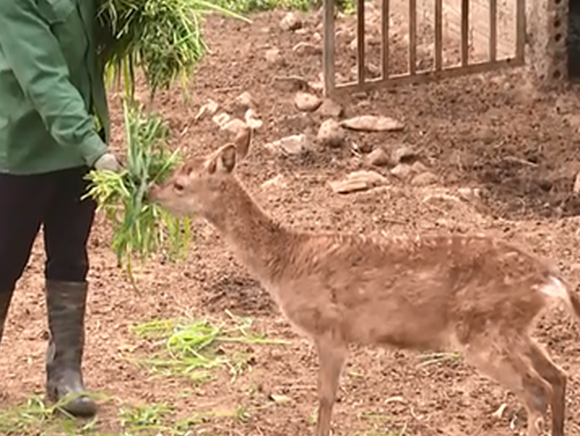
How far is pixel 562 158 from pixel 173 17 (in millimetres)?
5353

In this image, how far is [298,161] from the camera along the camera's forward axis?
1524 centimetres

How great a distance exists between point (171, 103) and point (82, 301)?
248 inches

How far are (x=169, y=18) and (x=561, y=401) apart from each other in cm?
218

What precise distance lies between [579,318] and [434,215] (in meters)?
4.16

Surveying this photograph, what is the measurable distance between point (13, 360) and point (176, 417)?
103cm

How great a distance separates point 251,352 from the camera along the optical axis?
11349 millimetres

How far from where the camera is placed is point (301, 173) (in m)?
15.0

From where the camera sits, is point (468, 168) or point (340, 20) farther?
point (340, 20)

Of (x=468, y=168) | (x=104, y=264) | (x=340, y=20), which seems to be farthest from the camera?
(x=340, y=20)

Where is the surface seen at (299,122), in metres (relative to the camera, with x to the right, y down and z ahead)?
(0.05, -0.51, 16.22)

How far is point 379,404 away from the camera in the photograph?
10.6m

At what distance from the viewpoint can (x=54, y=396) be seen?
10524mm

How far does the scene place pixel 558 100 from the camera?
1687 cm

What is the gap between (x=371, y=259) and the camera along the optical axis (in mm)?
9498

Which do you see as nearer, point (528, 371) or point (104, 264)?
point (528, 371)

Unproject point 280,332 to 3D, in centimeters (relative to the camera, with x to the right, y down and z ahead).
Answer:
(-4, 45, 1169)

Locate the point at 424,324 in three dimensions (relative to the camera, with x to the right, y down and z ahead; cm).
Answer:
(42, 33, 930)

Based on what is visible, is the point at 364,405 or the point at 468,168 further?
the point at 468,168

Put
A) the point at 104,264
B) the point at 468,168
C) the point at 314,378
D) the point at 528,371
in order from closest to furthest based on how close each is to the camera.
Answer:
the point at 528,371
the point at 314,378
the point at 104,264
the point at 468,168

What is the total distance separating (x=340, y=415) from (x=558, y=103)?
21.9 ft

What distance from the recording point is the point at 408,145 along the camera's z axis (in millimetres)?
15693

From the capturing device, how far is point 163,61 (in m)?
10.5
